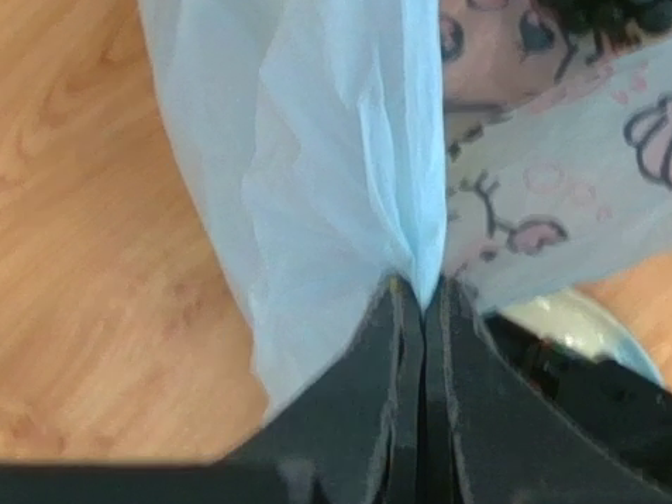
Less than 70 centimetres from the camera: is that where the point at (224, 337) is?
Answer: yes
How far apart, point to point, are the point at (224, 337) and the point at (393, 111)? Measure in centimeters. Tell me briefly.
Answer: The estimated distance from the point at (393, 111) to the point at (224, 337) is 30.0 centimetres.
Give an estimate of the distance between the point at (69, 128) and the point at (202, 442). Measure in centimeters. Tell me briefly.
Answer: The 3D distance between the point at (69, 128) and the point at (202, 442) comes to 15.9 centimetres.
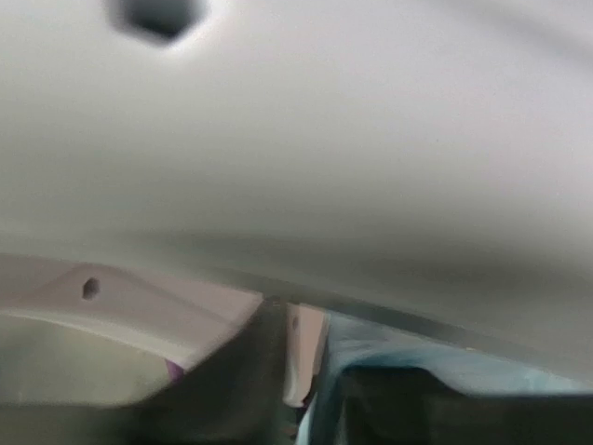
Less than 100 centimetres from the camera: is that where the point at (55, 383) is?
Answer: yes
How far apart, point to point, are the point at (173, 409) and the point at (208, 424)? Measure in centimeters. Tell me briefly.
Answer: The estimated distance from the point at (208, 424) to the point at (173, 409) is 0.9 centimetres.
Give an estimate of the distance between the point at (364, 411) and the point at (218, 390). Measure in centimeters. Tell me briefly.
Answer: The 3D distance between the point at (364, 411) and the point at (218, 390) comes to 2.2 centimetres.
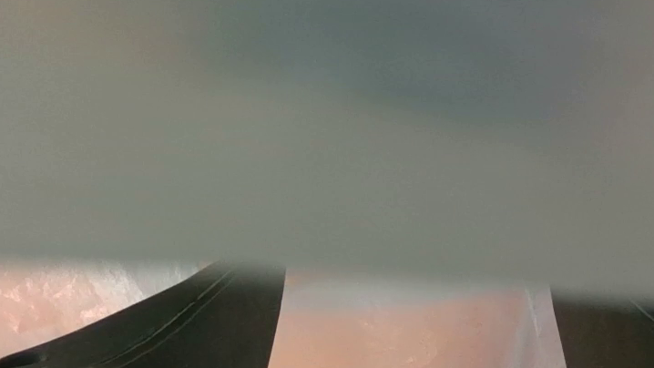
Less than 10 centimetres from the camera: is that where the point at (626, 179) is?
Answer: no
How far apart, point to point, are the point at (57, 224) and the point at (76, 7)? Measure in centimeters. Tell me briefly.
Answer: The estimated distance from the point at (76, 7) to the point at (57, 224) is 9.3 centimetres.
Give an estimate of the distance between the point at (636, 118) and the point at (626, 179). Measure in centimeters. Tell me briefly.
Answer: The 3D distance between the point at (636, 118) and the point at (626, 179) comes to 3.0 centimetres.
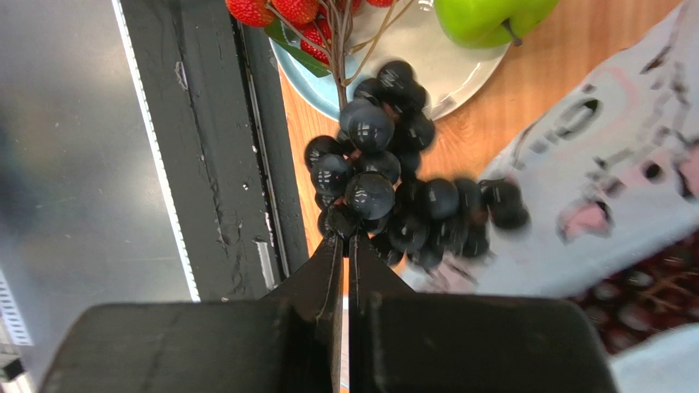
Less than 70 centimetres from the camera: is that where the point at (289, 186) is?
Answer: yes
How far apart, point to point, are the point at (389, 39) and the point at (28, 91)? Measure in centimeters. Tell me briefly.
Answer: The estimated distance from the point at (28, 91) to the point at (389, 39) is 43.1 centimetres.
Give an estimate of the distance between the point at (233, 155) and the point at (237, 176). Measure in centimeters. Tell me briefly.
Answer: The 3D distance between the point at (233, 155) and the point at (237, 176) comes to 2.3 centimetres.
